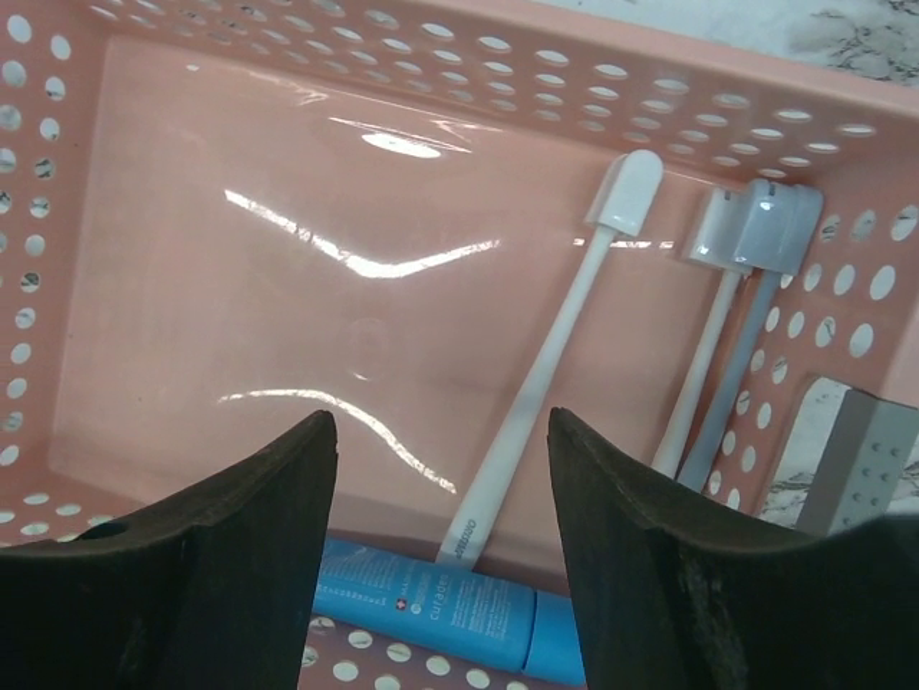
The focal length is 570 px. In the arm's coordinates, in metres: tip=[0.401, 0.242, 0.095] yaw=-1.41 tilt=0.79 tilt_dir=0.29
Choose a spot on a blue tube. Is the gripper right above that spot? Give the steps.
Blue tube: at (431, 604)
Spot straight below the gripper: (475, 382)
Error right in the image ≈ -0.013 m
Error up in the image ≈ -0.074 m
Image right, in the arm's axes = (cos(yaw), sin(yaw)) = (cos(-1.41), sin(-1.41)) = (0.160, -0.987)
Image up, in the arm's axes = (-sin(yaw), cos(yaw)) = (0.987, 0.160)
Move = error right × image right + error up × image up = -0.013 × (0.160, -0.987) + (-0.074) × (0.987, 0.160) = (-0.075, 0.001) m
New position = tip + move = (0.401, 0.242) + (-0.075, 0.001) = (0.326, 0.243) m
Distance to move = √((-0.075)² + 0.001²) = 0.075 m
Lined up (within 0.02 m)? 0.075 ≥ 0.02, so no
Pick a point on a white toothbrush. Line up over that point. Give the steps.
White toothbrush: at (543, 362)
Spot straight below the gripper: (475, 382)
Error right in the image ≈ 0.027 m
Error up in the image ≈ 0.009 m
Image right, in the arm's axes = (cos(yaw), sin(yaw)) = (cos(-1.41), sin(-1.41)) = (0.160, -0.987)
Image up, in the arm's axes = (-sin(yaw), cos(yaw)) = (0.987, 0.160)
Move = error right × image right + error up × image up = 0.027 × (0.160, -0.987) + 0.009 × (0.987, 0.160) = (0.013, -0.025) m
New position = tip + move = (0.401, 0.242) + (0.013, -0.025) = (0.414, 0.217) m
Distance to move = √(0.013² + (-0.025)²) = 0.028 m
Lined up before the move (within 0.02 m)? 0.028 ≥ 0.02, so no
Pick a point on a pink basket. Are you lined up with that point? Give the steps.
Pink basket: at (431, 58)
Spot straight below the gripper: (475, 382)
Error right in the image ≈ -0.004 m
Error up in the image ≈ 0.102 m
Image right, in the arm's axes = (cos(yaw), sin(yaw)) = (cos(-1.41), sin(-1.41)) = (0.160, -0.987)
Image up, in the arm's axes = (-sin(yaw), cos(yaw)) = (0.987, 0.160)
Move = error right × image right + error up × image up = -0.004 × (0.160, -0.987) + 0.102 × (0.987, 0.160) = (0.100, 0.020) m
New position = tip + move = (0.401, 0.242) + (0.100, 0.020) = (0.501, 0.262) m
Distance to move = √(0.100² + 0.020²) = 0.102 m
Lined up (within 0.02 m)? 0.102 ≥ 0.02, so no
